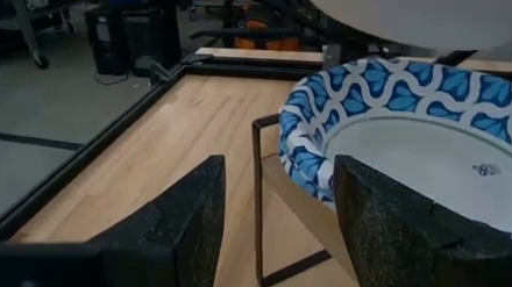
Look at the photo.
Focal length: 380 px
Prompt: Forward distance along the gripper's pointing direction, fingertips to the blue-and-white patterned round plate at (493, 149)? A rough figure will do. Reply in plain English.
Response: Along the gripper's pointing direction, the blue-and-white patterned round plate at (493, 149) lies ahead of the fingertips by 5 inches.

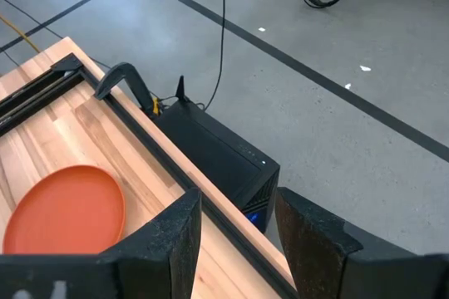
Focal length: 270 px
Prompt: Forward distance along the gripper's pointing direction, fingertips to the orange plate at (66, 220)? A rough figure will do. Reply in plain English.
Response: Along the gripper's pointing direction, the orange plate at (66, 220) lies ahead of the fingertips by 11 inches.

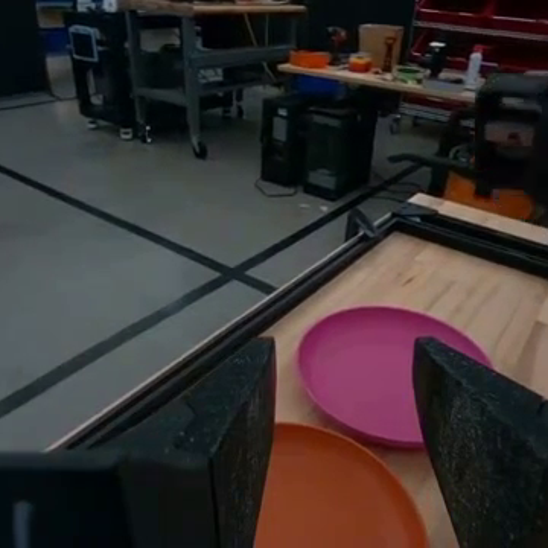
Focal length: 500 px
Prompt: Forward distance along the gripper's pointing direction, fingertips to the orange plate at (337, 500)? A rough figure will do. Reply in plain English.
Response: Along the gripper's pointing direction, the orange plate at (337, 500) lies ahead of the fingertips by 8 inches.

